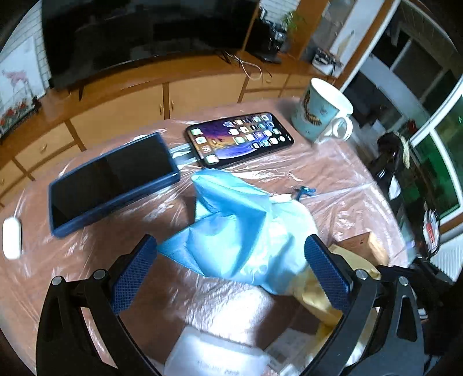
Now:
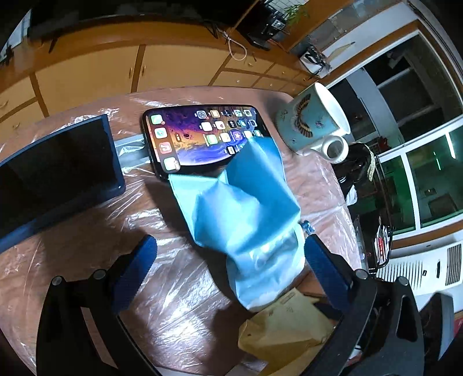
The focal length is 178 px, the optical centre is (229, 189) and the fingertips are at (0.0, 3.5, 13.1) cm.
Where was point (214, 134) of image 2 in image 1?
[241, 136]
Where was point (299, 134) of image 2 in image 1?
[310, 125]
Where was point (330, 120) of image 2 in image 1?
[330, 106]
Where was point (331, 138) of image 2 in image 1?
[337, 121]
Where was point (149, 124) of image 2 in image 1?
[191, 135]
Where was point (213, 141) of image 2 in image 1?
[241, 141]
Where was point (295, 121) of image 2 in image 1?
[304, 115]
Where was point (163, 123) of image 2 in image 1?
[201, 133]
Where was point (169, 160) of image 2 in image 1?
[210, 157]
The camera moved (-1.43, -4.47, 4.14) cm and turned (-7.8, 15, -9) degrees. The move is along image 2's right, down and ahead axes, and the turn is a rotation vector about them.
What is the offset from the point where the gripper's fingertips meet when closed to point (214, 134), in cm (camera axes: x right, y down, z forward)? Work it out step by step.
Match in image 1: (241, 136)
Lens distortion: small
With the camera's turn undone = (241, 136) rotated by (7.8, -15, 9) degrees = (204, 107)
Shift in y = 107 - 134 = -27 px
Pixels from centre = 107 - 189 = -82 px
Depth = (focal length * move down - pixels from centre * move ahead) / shift = (178 * (-4.47) - (-82) * 4.14) / (-27) = (-795.66 - (-339.48)) / (-27) = -456.18 / (-27) = 16.9 cm
Right of the camera ≈ -1.5 cm
Down from the camera ≈ -5.4 cm
From the fingertips = (right, down, depth) - fingertips = (-1.5, -5.4, 16.9) - (0.0, 3.5, 13.1) = (-1.5, -8.9, 3.8) cm
Is that point where the fingertips would close? no
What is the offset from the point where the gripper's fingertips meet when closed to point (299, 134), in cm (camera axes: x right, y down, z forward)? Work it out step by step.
Match in image 1: (310, 125)
Lens distortion: too large to triangulate
Estimated depth ≈ 21.5 cm
Right of the camera ≈ 9.2 cm
Down from the camera ≈ -7.2 cm
From the fingertips = (right, down, depth) - fingertips = (9.2, -7.2, 21.5) - (0.0, 3.5, 13.1) = (9.2, -10.7, 8.4) cm
Is that point where the fingertips would close? no
